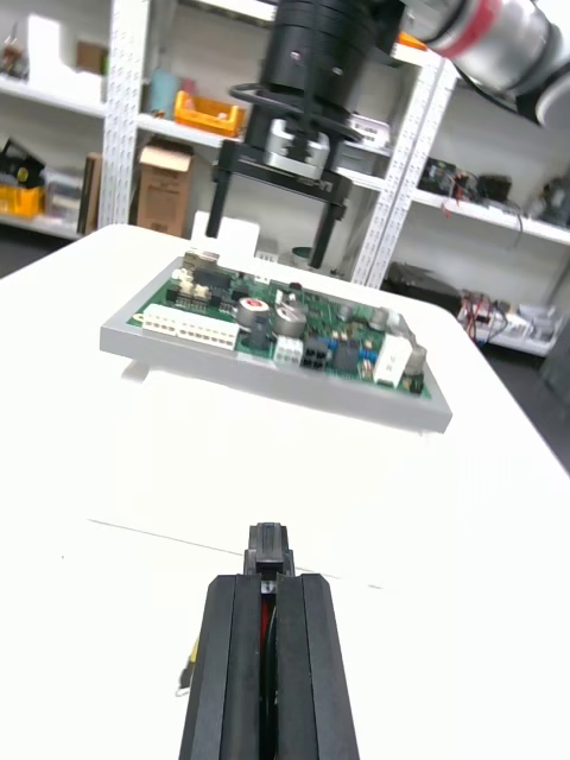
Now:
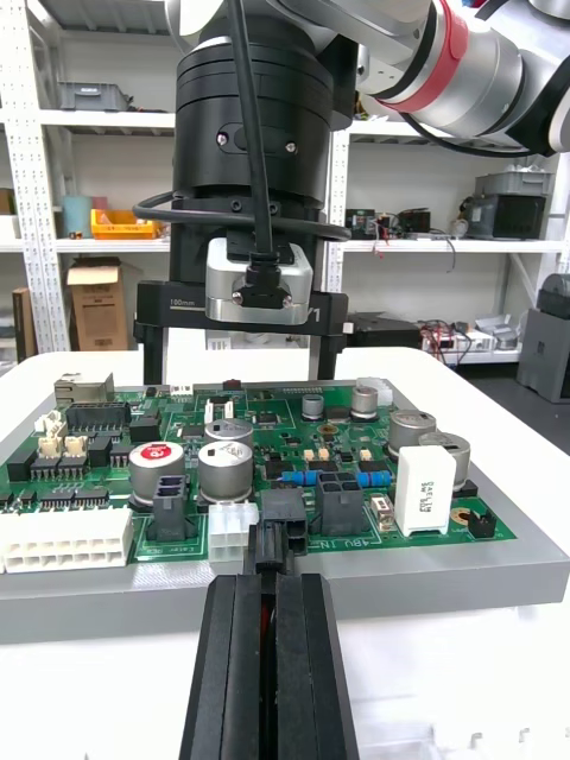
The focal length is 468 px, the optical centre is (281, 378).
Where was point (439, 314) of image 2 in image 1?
[487, 289]
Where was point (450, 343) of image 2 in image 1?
[486, 319]
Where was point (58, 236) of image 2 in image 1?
[141, 110]
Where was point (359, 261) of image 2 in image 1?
[425, 215]
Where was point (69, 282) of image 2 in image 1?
[141, 159]
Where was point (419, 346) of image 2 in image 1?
[455, 312]
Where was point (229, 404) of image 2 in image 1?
[292, 296]
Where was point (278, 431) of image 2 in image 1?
[320, 319]
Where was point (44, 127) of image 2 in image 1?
out of view
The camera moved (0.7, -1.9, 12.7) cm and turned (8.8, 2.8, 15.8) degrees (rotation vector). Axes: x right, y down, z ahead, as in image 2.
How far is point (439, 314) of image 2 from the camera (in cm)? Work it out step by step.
Match in image 1: (487, 289)
Lens distortion: small
Without the rotation = (487, 289) rotated by (-8.8, -2.8, -15.8) degrees = (435, 315)
Shift in x = 435 - 439 = -4 px, too small to triangulate
Estimated depth ≈ 290.7 cm
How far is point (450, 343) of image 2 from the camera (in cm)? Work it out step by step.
Match in image 1: (486, 319)
Lens distortion: small
Without the rotation = (486, 319) rotated by (-8.8, -2.8, -15.8) degrees = (443, 342)
Shift in x = 443 - 450 = -7 px, too small to triangulate
Estimated depth ≈ 260.9 cm
